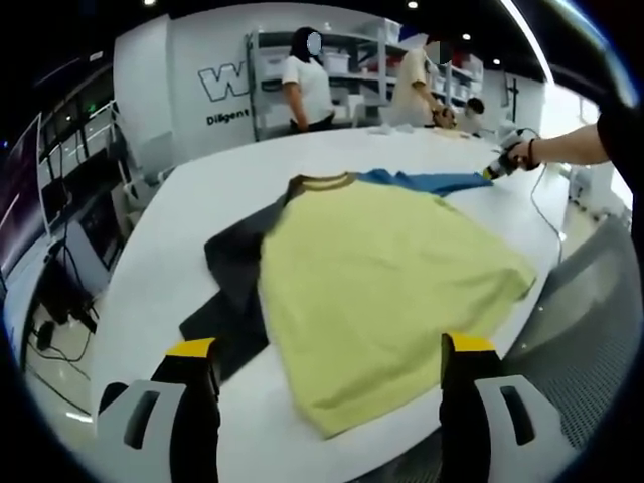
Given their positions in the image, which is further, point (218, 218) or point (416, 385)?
point (218, 218)

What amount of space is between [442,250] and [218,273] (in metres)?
0.292

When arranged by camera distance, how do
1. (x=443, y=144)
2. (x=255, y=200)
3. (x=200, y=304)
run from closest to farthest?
(x=200, y=304) < (x=255, y=200) < (x=443, y=144)

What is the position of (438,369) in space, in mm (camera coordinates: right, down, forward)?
(95, 110, 141)

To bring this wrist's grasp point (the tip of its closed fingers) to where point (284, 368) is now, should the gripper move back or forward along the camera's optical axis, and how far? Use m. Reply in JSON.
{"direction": "forward", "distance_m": 0.031}

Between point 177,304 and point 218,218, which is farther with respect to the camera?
point 218,218

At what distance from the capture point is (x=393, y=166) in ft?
1.788

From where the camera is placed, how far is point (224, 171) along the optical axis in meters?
0.609

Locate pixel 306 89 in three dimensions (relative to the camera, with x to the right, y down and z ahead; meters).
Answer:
(-0.150, -1.111, 1.272)

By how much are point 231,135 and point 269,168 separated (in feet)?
7.145

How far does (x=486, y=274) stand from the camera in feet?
0.703

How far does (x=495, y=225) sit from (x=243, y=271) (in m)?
0.420

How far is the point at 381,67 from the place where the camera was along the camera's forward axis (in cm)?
190.1

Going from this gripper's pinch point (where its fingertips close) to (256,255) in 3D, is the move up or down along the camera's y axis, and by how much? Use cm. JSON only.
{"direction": "up", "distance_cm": 3.3}

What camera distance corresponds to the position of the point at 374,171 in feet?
1.568

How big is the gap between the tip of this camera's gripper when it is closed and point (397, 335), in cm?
8.7

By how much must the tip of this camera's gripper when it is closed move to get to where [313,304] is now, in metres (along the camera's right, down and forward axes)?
(-0.011, 0.012, 0.083)

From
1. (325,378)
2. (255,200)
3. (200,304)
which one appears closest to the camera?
(325,378)

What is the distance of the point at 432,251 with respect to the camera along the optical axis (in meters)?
0.259

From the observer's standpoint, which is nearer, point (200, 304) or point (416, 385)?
point (416, 385)

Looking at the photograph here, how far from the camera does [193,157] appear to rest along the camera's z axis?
2078mm

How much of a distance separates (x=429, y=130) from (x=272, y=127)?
1481mm

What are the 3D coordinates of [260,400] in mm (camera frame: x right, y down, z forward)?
(-54, 128, 131)

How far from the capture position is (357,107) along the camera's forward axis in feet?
5.454

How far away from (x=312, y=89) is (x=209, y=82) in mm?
1513

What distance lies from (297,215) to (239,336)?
218mm

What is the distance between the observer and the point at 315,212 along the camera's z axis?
0.351 metres
